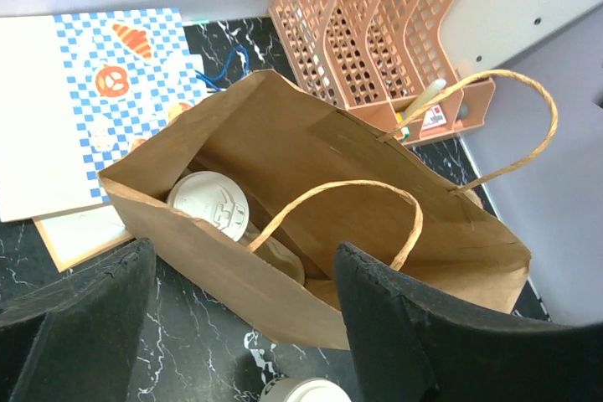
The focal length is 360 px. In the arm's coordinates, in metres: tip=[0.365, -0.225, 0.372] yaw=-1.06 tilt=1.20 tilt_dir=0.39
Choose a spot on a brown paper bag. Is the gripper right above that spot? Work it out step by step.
Brown paper bag: pixel (261, 134)
Going straight down, the gripper lands at: (164, 295)
Offset right in the picture ≈ 0.050 m
Offset up in the picture ≈ 0.121 m
Picture right, in the arm's axes = (cos(yaw), sin(yaw)) = (cos(-1.06), sin(-1.06)) = (0.489, -0.872)
Picture up, in the arm's axes = (-sin(yaw), cos(yaw)) = (0.872, 0.489)
Move = offset right × picture right + offset up × picture up = 0.050 × (0.489, -0.872) + 0.121 × (0.872, 0.489) = (0.130, 0.016) m
Goal = tip + move = (0.365, -0.225) + (0.130, 0.016) = (0.495, -0.209) m
Length of the move = √(0.130² + 0.016²) = 0.131 m
Lined up (within 0.02 m)? 0.131 ≥ 0.02, so no
